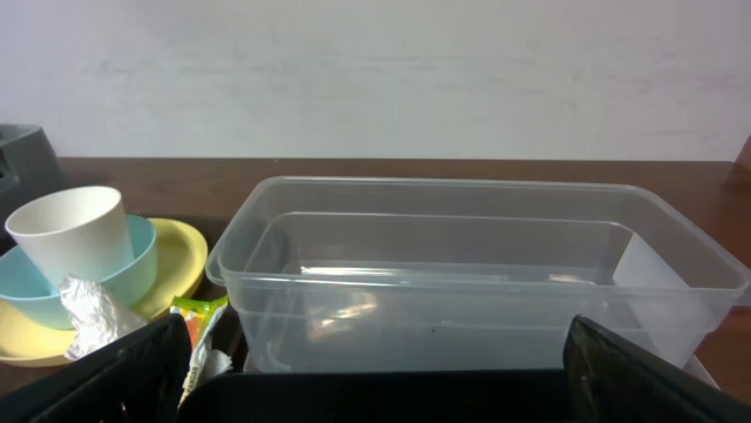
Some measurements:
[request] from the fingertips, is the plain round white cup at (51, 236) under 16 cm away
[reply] no
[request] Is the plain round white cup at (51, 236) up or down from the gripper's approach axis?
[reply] down
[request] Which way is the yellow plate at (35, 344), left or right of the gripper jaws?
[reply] left
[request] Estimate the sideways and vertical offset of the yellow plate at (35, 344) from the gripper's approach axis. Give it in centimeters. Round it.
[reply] 26 cm left; 14 cm down
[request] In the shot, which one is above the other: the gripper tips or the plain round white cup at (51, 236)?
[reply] the plain round white cup at (51, 236)
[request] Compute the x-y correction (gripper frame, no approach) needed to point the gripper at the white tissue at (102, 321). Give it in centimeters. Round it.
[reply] 18 cm left; 10 cm down
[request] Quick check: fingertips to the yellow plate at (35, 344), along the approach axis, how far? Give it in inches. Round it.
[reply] ~6 in
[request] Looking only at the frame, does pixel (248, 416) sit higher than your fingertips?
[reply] no
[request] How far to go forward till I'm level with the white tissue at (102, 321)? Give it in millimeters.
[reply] ~121 mm
